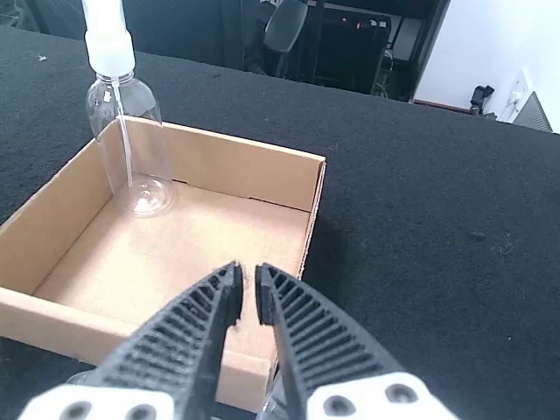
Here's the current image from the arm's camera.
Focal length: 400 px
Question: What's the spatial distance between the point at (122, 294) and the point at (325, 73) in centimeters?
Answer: 118.6 cm.

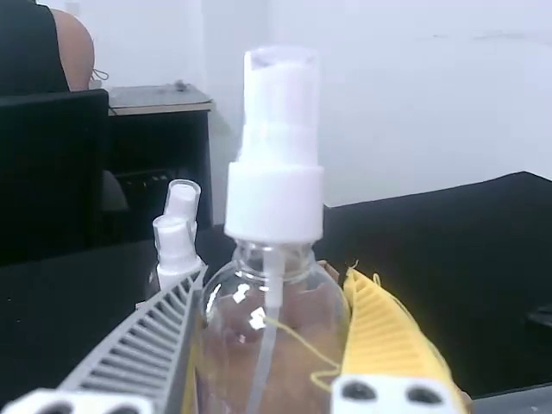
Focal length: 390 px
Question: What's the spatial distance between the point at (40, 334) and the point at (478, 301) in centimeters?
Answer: 38.4 cm.

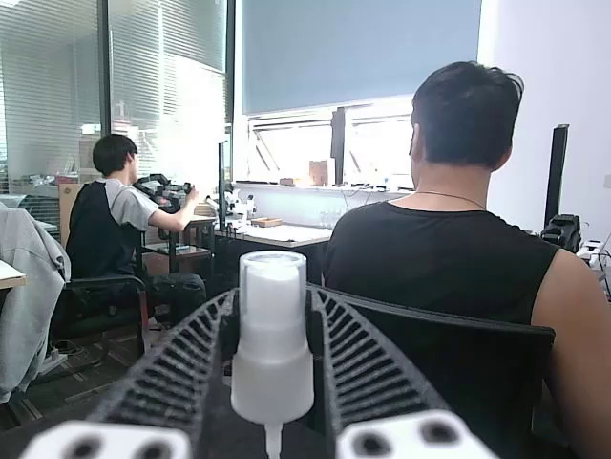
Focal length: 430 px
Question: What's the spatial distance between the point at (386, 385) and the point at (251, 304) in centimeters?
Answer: 4.8 cm.

